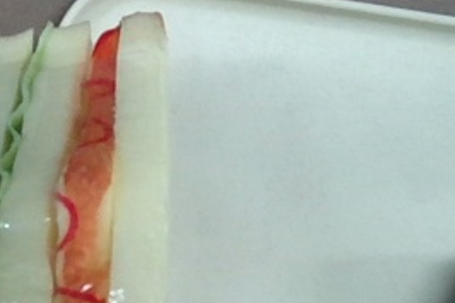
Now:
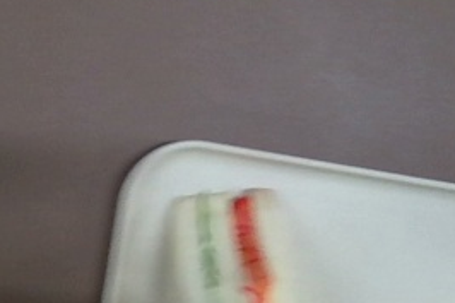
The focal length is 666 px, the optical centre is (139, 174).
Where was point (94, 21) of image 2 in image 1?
out of view
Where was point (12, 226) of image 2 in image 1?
out of view
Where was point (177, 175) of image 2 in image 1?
hidden
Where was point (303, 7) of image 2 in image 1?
out of view
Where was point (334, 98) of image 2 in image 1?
out of view
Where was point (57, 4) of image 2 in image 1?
out of view
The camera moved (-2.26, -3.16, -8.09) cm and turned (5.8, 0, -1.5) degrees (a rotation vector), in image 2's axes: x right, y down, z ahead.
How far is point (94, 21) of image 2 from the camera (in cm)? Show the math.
In image 1: out of view, so can't triangulate
Depth ≈ 32.4 cm
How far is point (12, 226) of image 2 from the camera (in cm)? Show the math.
In image 1: out of view, so can't triangulate
Depth ≈ 33.0 cm
